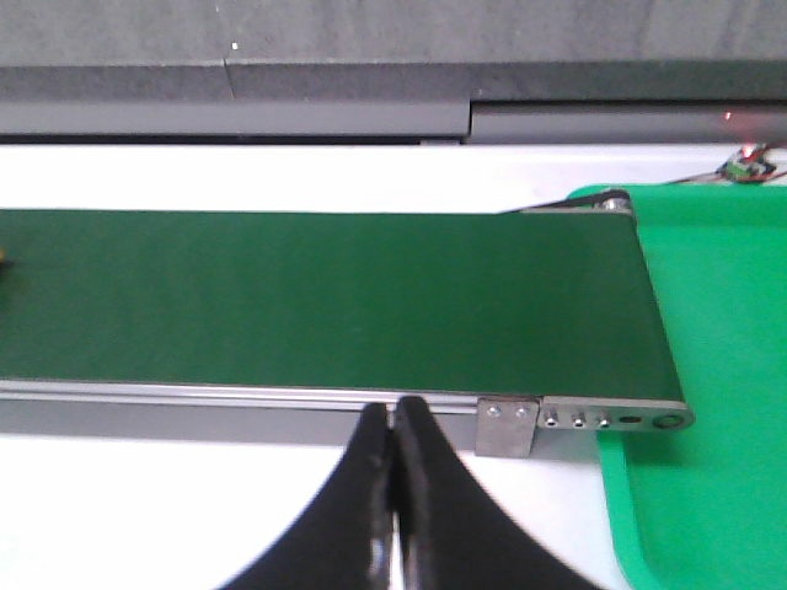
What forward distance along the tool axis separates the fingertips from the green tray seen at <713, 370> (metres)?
~0.257 metres

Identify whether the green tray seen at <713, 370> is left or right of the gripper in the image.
right

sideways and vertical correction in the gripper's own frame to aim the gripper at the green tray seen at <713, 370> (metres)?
right by 0.214 metres, then down by 0.126 metres

